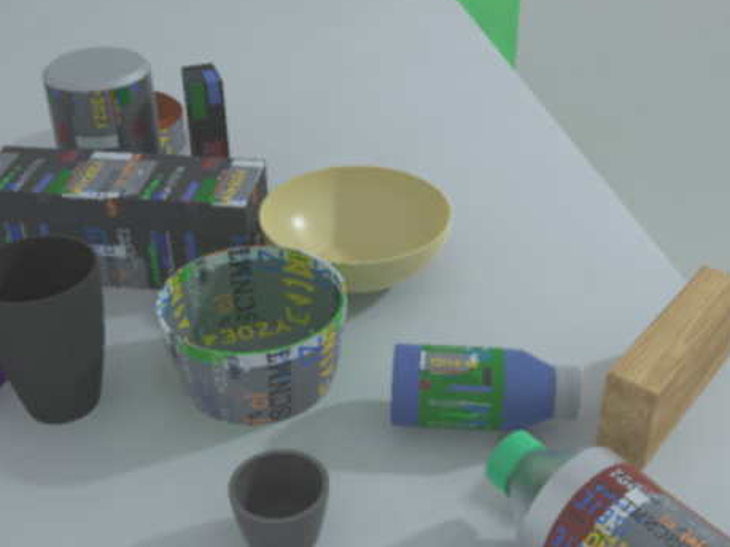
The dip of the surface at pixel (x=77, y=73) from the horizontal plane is 0°.
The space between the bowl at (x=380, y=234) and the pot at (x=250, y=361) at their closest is 0.3 inches.
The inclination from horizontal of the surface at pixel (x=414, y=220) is 48°.
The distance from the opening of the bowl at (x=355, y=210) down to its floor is 1.7 inches.
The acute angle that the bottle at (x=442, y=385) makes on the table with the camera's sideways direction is 5°.
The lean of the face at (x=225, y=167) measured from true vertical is 90°.
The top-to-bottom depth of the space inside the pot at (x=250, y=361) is 2.0 inches.
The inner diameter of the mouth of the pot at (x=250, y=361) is 4.0 inches.
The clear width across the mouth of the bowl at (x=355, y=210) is 4.9 inches.
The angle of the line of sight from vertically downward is 56°.
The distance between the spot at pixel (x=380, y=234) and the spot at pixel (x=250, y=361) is 8.3 inches.
